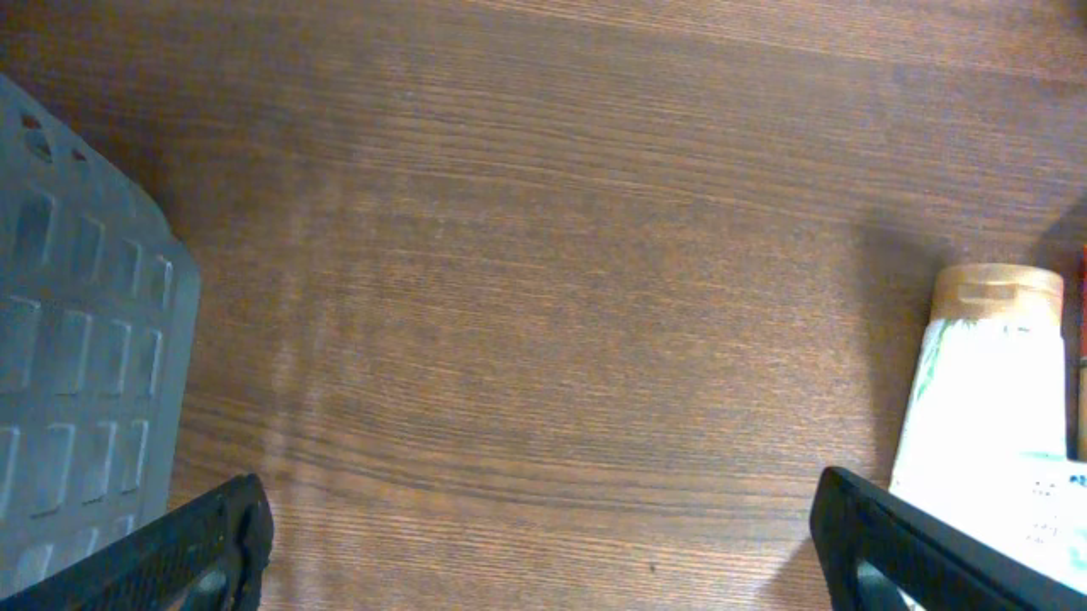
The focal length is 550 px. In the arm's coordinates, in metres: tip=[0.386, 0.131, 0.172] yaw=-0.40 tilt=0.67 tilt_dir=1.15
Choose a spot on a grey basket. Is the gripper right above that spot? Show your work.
Grey basket: pixel (99, 277)
Going straight down, the gripper lands at: (535, 452)
Gap right in the image ≈ -0.160 m
Gap up in the image ≈ 0.064 m
Image right, in the arm's axes = (cos(yaw), sin(yaw)) = (cos(-0.40), sin(-0.40)) = (0.921, -0.389)
Image up, in the arm's axes = (-sin(yaw), cos(yaw)) = (0.389, 0.921)
Move = gap right * image right + gap up * image up = -0.160 * (0.921, -0.389) + 0.064 * (0.389, 0.921) = (-0.122, 0.121) m
New position = tip + move = (0.386, 0.131) + (-0.122, 0.121) = (0.264, 0.252) m
Length of the move = sqrt((-0.122)^2 + 0.121^2) = 0.172 m
Lined up (within 0.02 m)? 0.172 >= 0.02, so no
